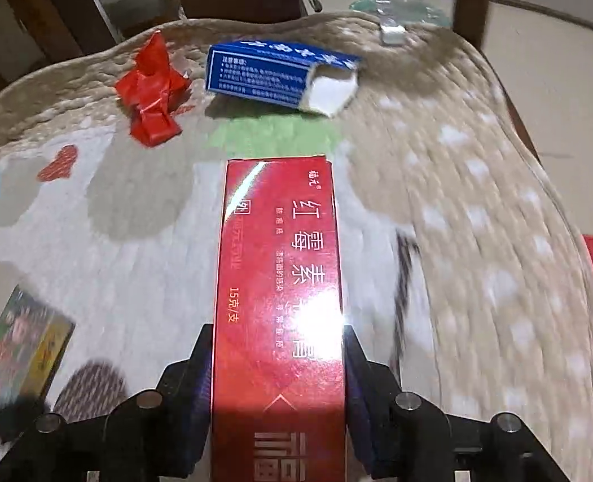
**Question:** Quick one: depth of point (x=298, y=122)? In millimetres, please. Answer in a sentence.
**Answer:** The distance from the camera to point (x=298, y=122) is 218 mm.

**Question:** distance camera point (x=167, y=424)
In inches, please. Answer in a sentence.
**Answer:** Point (x=167, y=424) sits 2.8 in from the camera.

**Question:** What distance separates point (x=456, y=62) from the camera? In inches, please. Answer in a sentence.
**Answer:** The depth of point (x=456, y=62) is 8.7 in.

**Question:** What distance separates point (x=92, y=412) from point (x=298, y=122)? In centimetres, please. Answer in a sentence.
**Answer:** Between point (x=92, y=412) and point (x=298, y=122), the distance is 21.1 cm.

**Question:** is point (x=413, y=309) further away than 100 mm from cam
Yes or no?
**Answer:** yes

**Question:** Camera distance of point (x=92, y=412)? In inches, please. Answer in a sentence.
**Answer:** The range from the camera to point (x=92, y=412) is 5.5 in.

